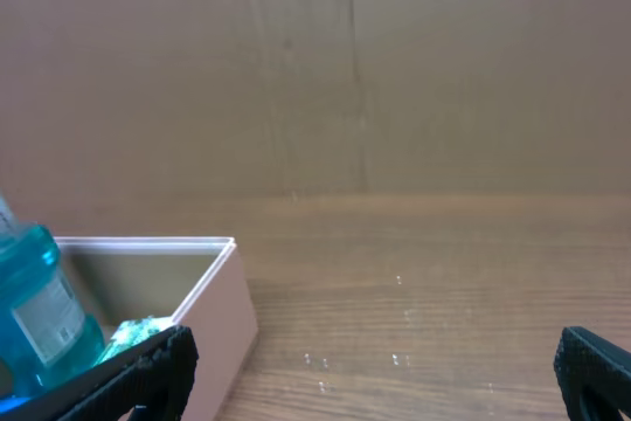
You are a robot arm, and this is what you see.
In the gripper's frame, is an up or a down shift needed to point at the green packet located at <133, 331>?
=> Shift down.
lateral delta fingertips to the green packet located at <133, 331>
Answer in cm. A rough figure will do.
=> Should be 20 cm to the left.
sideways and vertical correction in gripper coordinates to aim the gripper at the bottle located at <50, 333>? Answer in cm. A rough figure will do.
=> Go 24 cm to the left and 13 cm down.
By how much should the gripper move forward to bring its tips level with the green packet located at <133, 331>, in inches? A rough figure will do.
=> Estimated 7 in.
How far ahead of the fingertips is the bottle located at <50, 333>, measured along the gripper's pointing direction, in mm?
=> Around 146 mm to go.
